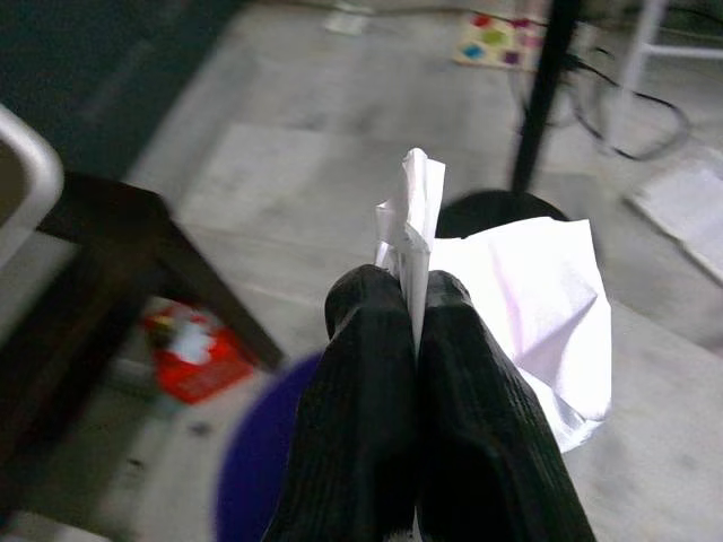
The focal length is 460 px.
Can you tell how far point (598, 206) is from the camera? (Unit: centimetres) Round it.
About 84 cm
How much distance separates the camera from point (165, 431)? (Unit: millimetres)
About 746 mm
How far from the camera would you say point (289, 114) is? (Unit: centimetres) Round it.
About 101 cm
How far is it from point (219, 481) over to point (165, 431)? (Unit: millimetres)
About 395 mm
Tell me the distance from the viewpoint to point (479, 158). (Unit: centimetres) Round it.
About 90 cm
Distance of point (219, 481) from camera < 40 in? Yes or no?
Yes
